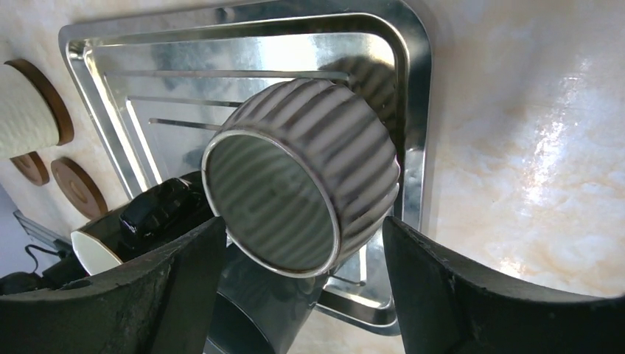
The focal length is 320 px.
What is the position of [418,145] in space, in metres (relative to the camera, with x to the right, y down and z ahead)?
(0.058, -0.019, 0.176)

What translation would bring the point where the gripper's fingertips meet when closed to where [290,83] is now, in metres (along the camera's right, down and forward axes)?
(-0.007, -0.068, 0.009)

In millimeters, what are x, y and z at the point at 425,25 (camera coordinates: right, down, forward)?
(54, -74, 153)

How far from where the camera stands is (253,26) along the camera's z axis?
0.198 metres

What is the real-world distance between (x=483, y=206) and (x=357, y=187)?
0.305 ft

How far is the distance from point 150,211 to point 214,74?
10.9 cm

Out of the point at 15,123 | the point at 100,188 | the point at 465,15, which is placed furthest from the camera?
the point at 100,188

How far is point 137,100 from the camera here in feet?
0.986

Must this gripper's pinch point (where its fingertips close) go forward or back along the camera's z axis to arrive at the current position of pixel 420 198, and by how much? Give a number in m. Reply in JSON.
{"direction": "forward", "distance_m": 0.043}

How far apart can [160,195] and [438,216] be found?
176 millimetres

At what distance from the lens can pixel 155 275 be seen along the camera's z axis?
81mm

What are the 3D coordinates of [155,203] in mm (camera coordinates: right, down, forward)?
(-97, 15, 195)

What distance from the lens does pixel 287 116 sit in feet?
0.447

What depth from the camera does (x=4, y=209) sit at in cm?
78.7

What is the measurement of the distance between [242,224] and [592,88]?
0.184 meters

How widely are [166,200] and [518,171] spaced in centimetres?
20.4

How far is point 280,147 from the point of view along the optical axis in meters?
0.129

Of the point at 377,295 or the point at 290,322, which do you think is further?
the point at 377,295

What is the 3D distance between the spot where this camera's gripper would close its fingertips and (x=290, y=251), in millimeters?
45

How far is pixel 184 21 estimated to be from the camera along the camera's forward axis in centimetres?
21.6

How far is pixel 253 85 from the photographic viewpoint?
0.729 ft

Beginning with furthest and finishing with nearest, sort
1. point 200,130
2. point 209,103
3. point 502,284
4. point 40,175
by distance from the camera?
point 40,175
point 200,130
point 209,103
point 502,284

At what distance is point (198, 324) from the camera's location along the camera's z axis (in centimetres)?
11.1

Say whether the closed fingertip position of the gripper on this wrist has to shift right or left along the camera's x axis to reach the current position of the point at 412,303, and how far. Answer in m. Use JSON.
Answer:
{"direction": "right", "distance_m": 0.038}

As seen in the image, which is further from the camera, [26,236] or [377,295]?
[26,236]

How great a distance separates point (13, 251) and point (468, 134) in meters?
1.101

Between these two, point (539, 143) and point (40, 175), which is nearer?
point (539, 143)
